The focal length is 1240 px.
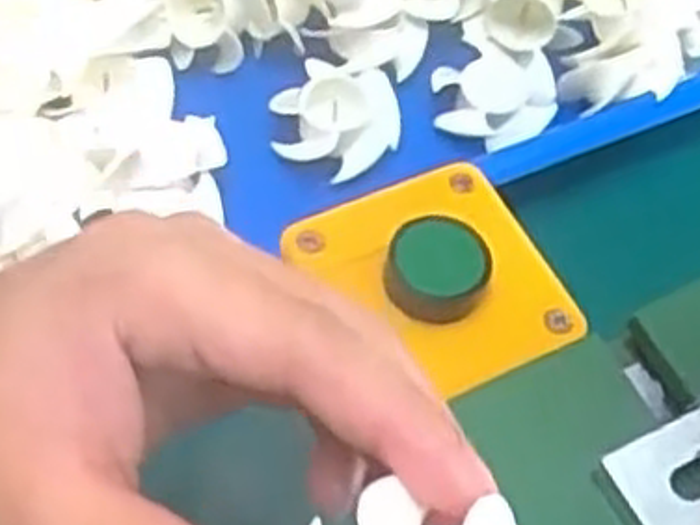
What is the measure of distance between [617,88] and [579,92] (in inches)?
0.52

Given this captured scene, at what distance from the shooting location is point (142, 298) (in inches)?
9.00

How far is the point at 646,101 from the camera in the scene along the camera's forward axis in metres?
0.425

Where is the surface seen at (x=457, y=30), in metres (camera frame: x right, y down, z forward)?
(0.039, -0.085, 0.448)

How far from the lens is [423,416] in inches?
8.89

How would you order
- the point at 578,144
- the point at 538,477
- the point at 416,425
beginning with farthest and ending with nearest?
the point at 578,144
the point at 538,477
the point at 416,425

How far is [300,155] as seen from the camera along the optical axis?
424 mm

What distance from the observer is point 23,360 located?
0.234 meters

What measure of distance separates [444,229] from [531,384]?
0.048 m

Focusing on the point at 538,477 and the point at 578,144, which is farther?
the point at 578,144

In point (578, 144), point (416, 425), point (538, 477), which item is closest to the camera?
point (416, 425)

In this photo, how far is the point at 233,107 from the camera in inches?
16.91

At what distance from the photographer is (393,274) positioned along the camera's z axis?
13.51 inches

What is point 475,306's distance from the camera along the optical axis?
0.340 metres

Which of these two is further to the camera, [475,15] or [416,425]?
[475,15]

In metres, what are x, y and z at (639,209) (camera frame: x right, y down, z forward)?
(0.102, -0.019, 0.437)

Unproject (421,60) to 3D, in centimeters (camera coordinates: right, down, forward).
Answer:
(2.6, -7.4, 44.5)

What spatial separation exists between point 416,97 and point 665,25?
0.090m

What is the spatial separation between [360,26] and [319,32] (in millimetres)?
15

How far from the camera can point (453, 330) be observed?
1.113 feet

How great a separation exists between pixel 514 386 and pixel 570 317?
28mm

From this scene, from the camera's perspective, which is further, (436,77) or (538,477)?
(436,77)

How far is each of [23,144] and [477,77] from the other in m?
0.160
